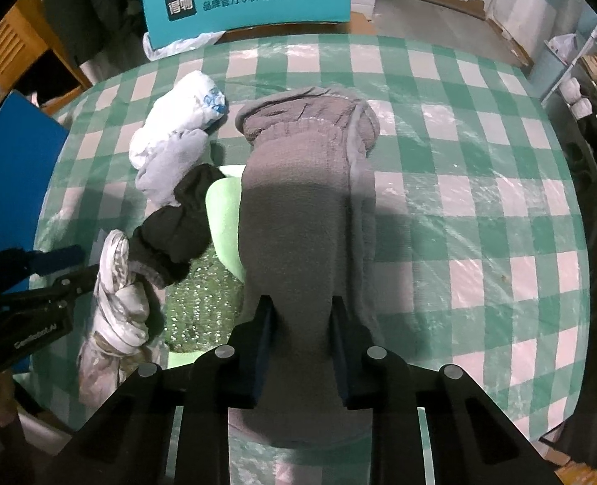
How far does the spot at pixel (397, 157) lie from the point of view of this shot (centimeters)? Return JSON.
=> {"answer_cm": 18.1}
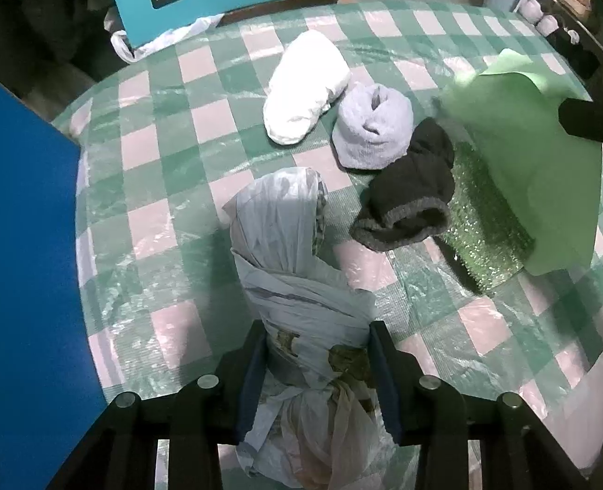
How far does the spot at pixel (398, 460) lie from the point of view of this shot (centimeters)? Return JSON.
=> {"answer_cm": 12.4}
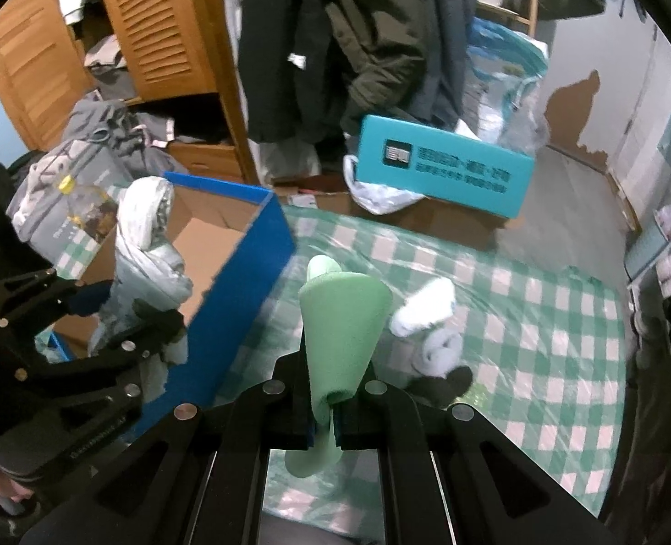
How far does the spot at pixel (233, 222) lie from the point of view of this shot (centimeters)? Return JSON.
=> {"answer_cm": 39.6}
